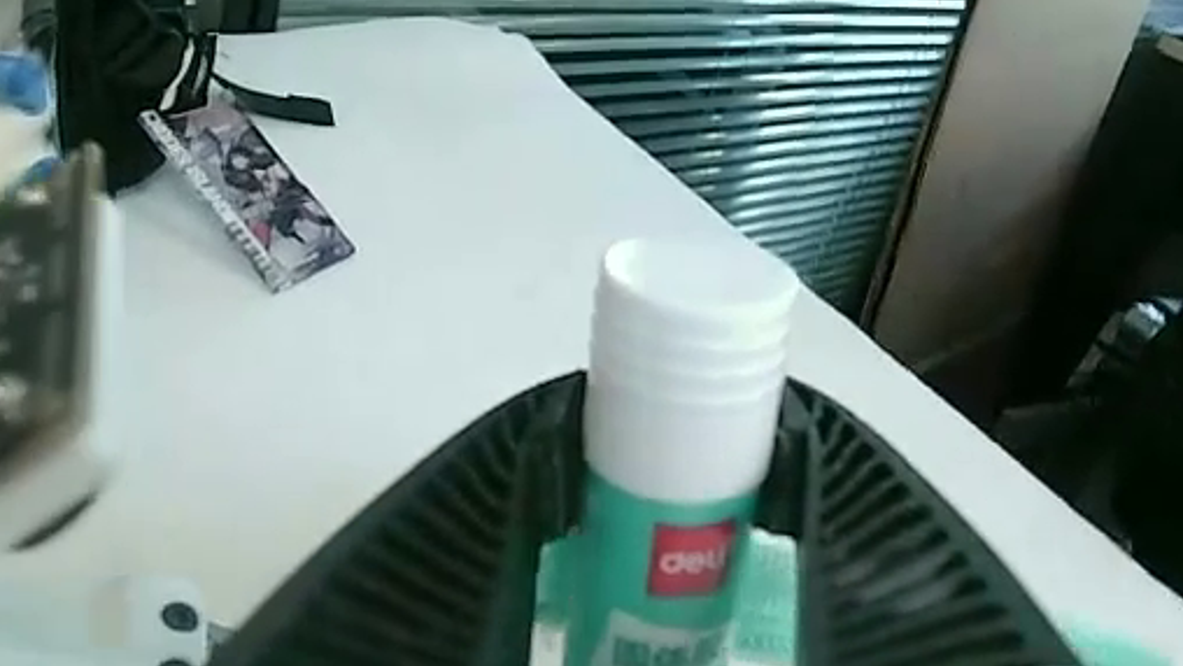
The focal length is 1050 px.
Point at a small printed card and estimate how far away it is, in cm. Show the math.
Pixel: (248, 192)
Opposite edges: (186, 112), (315, 271)
Span in the image = sqrt((315 - 186)^2 + (271 - 112)^2) = 205 px
True span ≈ 9.2 cm
Distance from the camera = focal length * true span / span in the image = 1050 * 9.2 / 205 = 47.1 cm
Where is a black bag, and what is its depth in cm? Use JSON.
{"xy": [138, 5], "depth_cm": 43.4}
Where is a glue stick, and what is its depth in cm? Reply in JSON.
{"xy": [678, 448], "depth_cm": 12.1}
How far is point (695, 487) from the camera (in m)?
0.12
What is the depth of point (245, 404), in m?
0.41
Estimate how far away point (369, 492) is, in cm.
39.7
